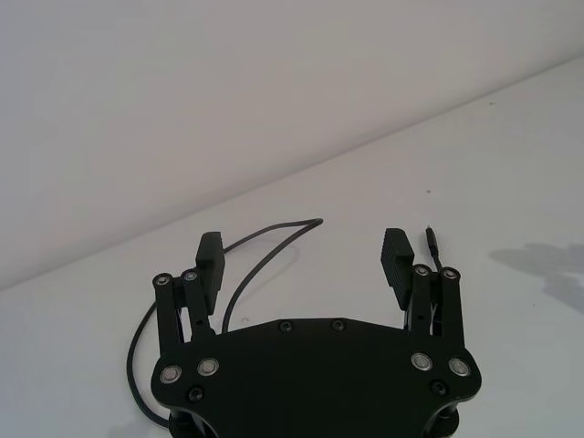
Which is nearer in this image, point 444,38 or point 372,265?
point 372,265

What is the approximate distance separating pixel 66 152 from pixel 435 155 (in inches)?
18.62

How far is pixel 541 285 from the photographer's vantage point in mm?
308

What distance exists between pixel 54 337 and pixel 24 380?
0.131ft

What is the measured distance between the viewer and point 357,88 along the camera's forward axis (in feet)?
1.66

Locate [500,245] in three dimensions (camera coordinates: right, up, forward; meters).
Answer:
(0.205, -0.032, 0.353)

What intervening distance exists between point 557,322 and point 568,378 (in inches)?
1.94

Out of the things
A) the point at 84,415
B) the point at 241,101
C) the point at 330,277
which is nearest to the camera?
the point at 84,415

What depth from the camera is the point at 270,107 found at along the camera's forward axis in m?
0.46

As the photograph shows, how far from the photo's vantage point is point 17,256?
1.383 feet

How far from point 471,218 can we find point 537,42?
0.42m

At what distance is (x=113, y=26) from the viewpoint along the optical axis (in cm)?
34.6

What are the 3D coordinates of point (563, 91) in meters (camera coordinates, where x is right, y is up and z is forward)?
(0.459, 0.207, 0.605)

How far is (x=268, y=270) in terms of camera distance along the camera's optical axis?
354mm

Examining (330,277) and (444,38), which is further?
(444,38)

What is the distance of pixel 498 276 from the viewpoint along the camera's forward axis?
320mm

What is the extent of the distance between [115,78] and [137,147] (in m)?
0.08

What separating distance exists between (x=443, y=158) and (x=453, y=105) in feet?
0.55

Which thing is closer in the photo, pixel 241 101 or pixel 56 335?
pixel 56 335

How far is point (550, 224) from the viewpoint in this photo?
1.225 ft

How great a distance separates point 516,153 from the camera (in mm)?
492

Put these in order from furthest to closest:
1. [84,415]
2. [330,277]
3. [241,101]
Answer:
[241,101], [330,277], [84,415]

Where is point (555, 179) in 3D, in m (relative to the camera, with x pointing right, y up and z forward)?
(0.322, 0.042, 0.437)
